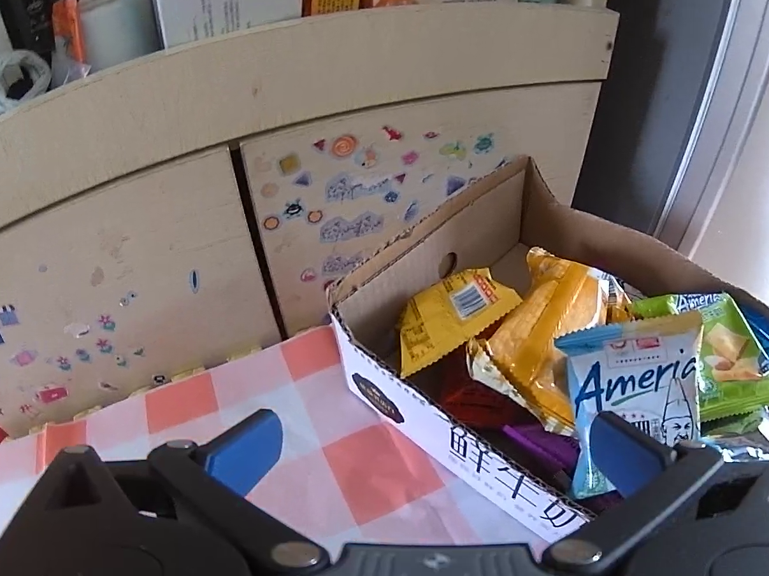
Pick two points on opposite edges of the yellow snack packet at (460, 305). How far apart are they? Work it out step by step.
Physical span ≈ 6.1 cm
Opposite edges: (400, 344), (497, 282)
Span in the image = √((497 - 400)² + (344 - 282)²) = 115 px
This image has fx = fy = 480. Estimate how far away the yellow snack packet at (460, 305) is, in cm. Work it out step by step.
Distance from the camera = focal length × physical span / span in the image = 480 × 6.1 / 115 = 25.5 cm
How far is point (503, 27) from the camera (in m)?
0.253
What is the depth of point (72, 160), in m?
0.181
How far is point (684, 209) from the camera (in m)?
0.376
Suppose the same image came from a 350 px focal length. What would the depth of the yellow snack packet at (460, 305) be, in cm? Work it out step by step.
Distance from the camera = focal length × physical span / span in the image = 350 × 6.1 / 115 = 18.6 cm
